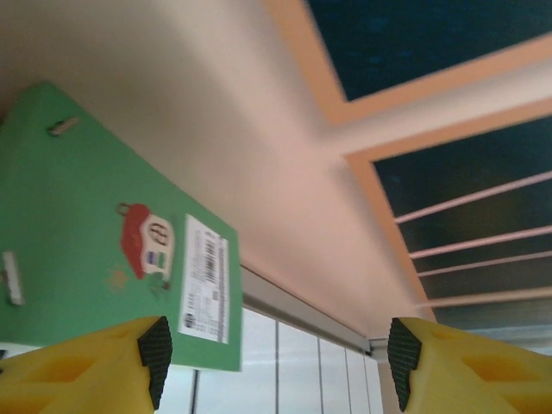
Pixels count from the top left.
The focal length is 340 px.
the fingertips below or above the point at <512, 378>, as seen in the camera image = above
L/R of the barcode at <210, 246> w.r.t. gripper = left
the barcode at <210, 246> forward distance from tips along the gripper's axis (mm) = 97
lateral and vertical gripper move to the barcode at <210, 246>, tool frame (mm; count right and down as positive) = -39, 34
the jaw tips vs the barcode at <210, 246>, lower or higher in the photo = lower
